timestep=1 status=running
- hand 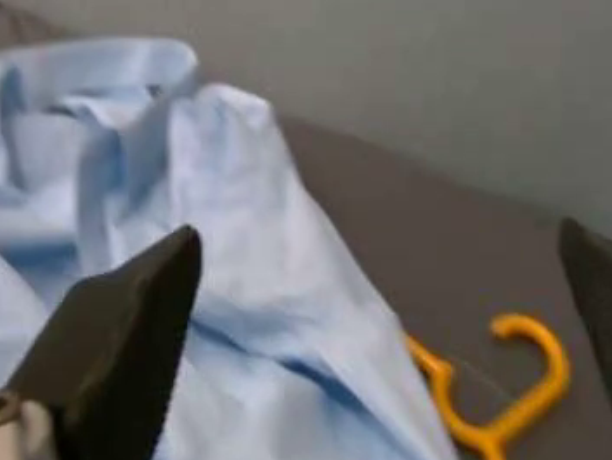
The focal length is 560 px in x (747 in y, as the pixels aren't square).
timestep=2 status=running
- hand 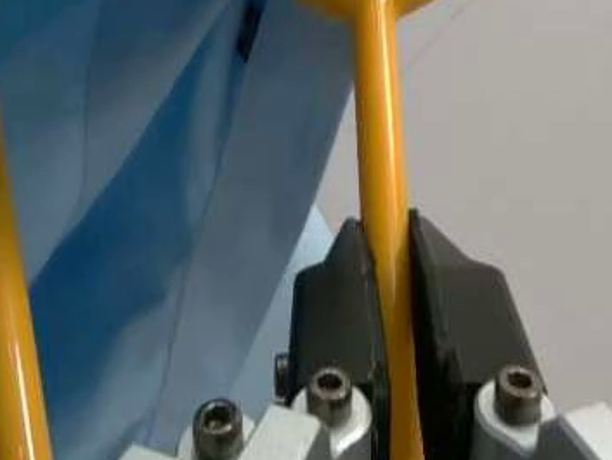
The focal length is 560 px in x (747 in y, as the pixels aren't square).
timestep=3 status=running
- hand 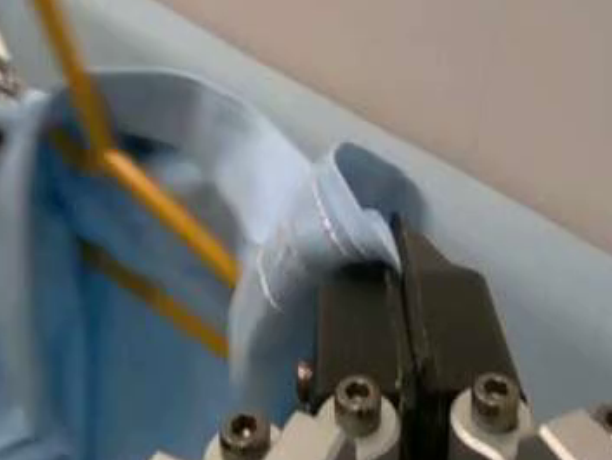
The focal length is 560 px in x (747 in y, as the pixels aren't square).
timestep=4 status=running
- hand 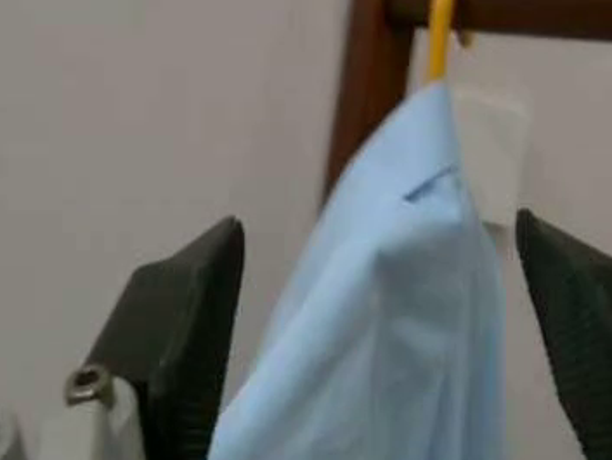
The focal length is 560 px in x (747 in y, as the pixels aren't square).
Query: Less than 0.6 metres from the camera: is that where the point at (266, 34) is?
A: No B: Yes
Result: B
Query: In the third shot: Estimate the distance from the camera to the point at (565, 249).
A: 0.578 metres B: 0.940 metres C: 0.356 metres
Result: A
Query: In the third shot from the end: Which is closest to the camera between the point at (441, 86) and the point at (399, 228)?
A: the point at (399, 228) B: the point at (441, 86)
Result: A
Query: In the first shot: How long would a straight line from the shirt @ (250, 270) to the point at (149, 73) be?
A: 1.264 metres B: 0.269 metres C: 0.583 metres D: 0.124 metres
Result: B
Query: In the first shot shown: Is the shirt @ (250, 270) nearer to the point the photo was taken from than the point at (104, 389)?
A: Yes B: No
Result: B
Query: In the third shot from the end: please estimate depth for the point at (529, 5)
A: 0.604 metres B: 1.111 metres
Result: A
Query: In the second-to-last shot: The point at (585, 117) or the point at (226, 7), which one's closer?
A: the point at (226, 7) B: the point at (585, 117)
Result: B
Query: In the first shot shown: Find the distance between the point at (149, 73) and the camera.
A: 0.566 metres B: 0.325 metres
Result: A
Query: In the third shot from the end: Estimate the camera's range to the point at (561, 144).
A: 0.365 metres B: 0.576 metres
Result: B
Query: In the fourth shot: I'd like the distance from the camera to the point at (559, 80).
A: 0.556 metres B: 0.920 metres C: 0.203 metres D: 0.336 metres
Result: A
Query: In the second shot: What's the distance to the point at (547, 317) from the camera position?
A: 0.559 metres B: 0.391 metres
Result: A
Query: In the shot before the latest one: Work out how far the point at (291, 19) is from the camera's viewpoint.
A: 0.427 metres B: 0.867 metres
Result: B
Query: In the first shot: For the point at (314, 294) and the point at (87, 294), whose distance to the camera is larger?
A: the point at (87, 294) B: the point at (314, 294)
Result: B
